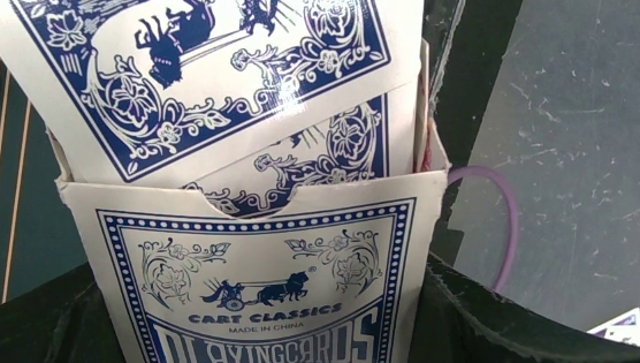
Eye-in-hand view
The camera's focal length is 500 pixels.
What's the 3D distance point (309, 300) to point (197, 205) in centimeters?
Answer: 2.8 cm
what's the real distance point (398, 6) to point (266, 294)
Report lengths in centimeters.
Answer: 5.7 cm
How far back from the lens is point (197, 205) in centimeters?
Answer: 8.1 cm
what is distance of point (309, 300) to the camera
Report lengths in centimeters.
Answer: 9.4 cm
